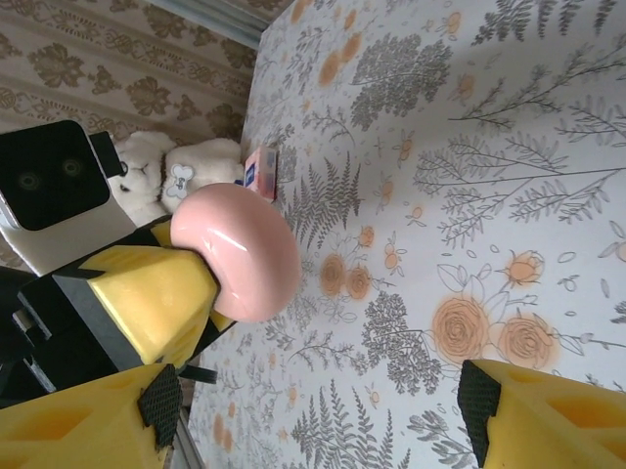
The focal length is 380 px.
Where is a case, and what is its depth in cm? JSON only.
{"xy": [240, 254], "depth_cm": 11.2}
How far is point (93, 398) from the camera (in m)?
0.07
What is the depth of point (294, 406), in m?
0.38
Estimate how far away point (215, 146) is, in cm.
61.7
